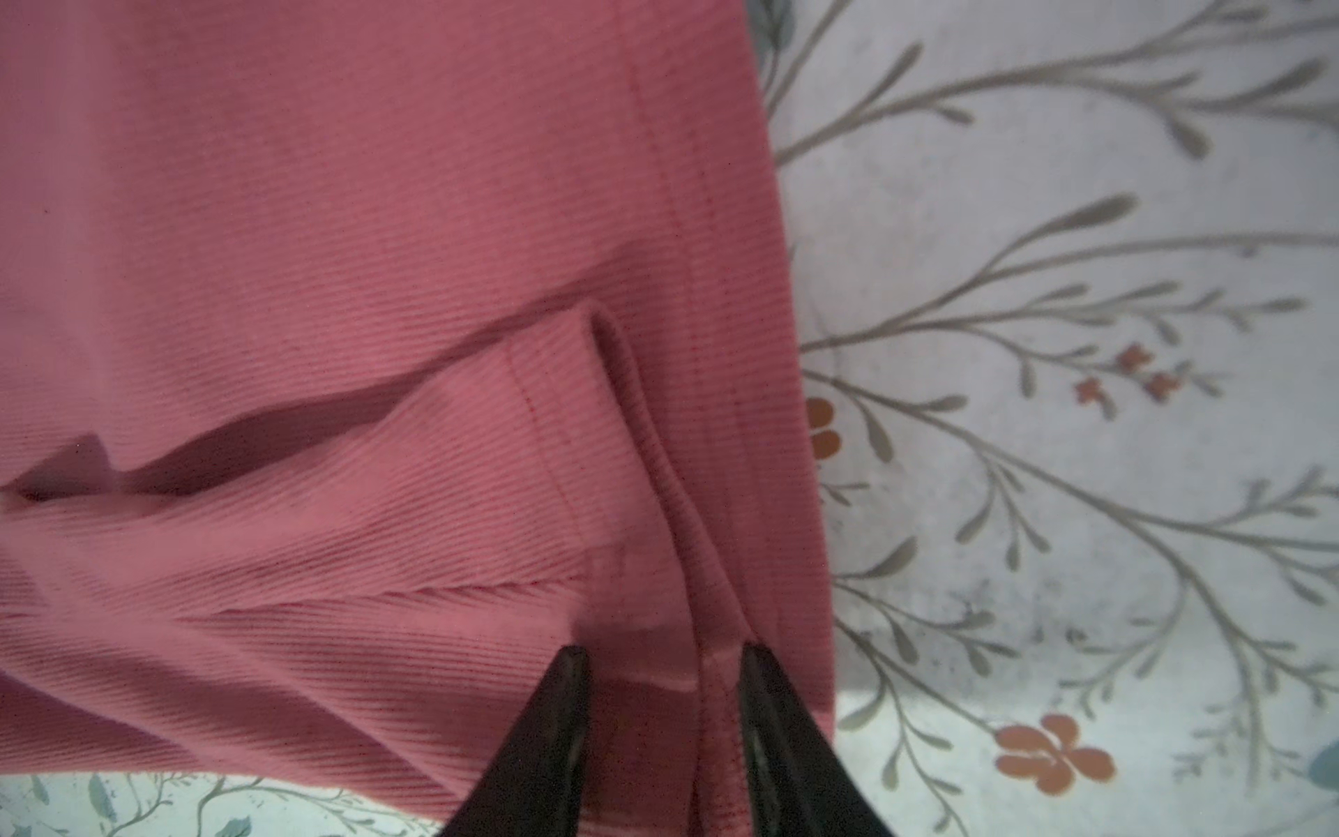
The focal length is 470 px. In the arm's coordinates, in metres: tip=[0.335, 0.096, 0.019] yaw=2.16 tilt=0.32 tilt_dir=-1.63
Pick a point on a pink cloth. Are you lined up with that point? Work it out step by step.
Pink cloth: at (356, 475)
Going straight down, the gripper lands at: (660, 675)
Error right in the picture: about -0.059 m
Error up in the picture: about 0.038 m
Picture right, in the arm's axes = (cos(yaw), sin(yaw)) = (cos(2.16), sin(2.16)) = (-0.556, 0.831)
Picture up, in the arm's axes = (-sin(yaw), cos(yaw)) = (-0.831, -0.556)
Move = error right * picture right + error up * picture up = -0.059 * (-0.556, 0.831) + 0.038 * (-0.831, -0.556) = (0.001, -0.070) m
New position = tip + move = (0.335, 0.096) + (0.001, -0.070) = (0.336, 0.026) m
Distance to move = sqrt(0.001^2 + (-0.070)^2) = 0.070 m
Lined up (within 0.02 m)? 0.070 >= 0.02, so no
